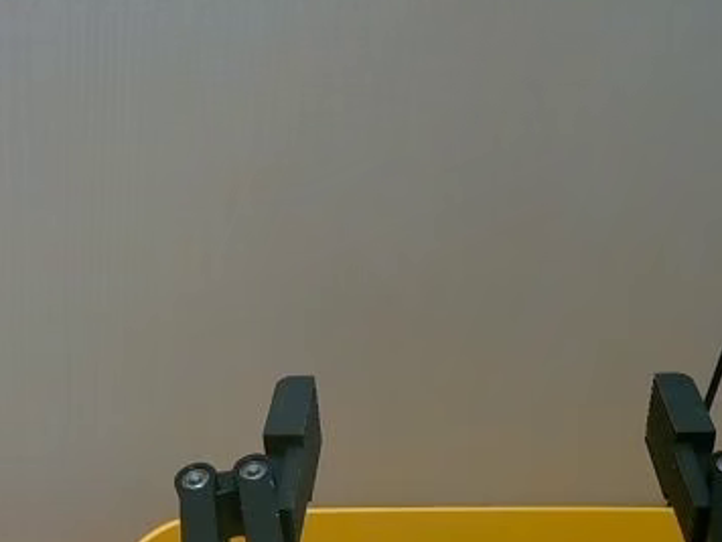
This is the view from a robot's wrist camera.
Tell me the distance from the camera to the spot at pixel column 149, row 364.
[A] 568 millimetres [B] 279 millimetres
B

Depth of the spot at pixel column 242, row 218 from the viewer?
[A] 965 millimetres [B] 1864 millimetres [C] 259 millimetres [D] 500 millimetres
C

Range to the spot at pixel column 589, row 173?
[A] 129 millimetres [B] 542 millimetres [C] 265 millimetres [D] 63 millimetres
C

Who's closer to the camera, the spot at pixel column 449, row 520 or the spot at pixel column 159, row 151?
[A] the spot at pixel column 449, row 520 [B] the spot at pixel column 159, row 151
B

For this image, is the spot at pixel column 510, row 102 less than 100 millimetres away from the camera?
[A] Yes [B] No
B

